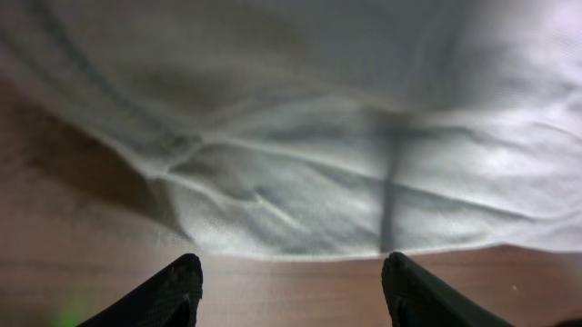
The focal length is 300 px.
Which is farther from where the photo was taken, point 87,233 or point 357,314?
point 357,314

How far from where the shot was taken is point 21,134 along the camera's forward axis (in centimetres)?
6.8

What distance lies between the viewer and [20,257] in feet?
0.297

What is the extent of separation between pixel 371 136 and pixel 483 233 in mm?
96

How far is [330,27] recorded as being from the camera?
67mm

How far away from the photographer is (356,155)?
0.093 metres

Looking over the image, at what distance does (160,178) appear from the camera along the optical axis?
0.083 m

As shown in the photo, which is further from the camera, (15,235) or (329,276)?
(329,276)

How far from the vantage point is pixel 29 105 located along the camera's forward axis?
6.5 cm

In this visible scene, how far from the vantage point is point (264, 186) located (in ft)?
0.304

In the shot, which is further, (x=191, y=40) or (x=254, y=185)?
(x=254, y=185)

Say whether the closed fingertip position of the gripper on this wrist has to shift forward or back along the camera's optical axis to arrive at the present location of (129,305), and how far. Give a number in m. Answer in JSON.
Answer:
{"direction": "back", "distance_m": 0.034}

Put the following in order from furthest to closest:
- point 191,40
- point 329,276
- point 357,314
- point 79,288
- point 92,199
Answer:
point 357,314
point 329,276
point 79,288
point 92,199
point 191,40

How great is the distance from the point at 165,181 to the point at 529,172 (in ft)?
0.450

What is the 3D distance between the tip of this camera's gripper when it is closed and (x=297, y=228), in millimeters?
17

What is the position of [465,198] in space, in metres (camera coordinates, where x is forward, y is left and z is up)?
(0.120, -0.070, -0.014)

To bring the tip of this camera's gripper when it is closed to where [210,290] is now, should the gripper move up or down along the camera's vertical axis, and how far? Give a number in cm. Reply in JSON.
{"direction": "down", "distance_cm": 1.9}

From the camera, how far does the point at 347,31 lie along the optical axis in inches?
2.71

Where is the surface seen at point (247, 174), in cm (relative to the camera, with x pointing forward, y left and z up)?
(8.9, 1.4, -0.3)

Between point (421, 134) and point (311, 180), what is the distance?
38mm

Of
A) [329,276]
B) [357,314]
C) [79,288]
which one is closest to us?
[79,288]

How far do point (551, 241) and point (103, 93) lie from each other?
8.59 inches

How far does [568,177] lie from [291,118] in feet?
0.428

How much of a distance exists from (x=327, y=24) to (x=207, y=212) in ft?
0.214

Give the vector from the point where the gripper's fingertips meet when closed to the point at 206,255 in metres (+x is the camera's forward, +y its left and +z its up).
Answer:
(0.013, 0.031, 0.000)

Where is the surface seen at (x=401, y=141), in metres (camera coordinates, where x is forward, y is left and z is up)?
(0.093, -0.034, 0.007)

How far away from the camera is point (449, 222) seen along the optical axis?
129 mm
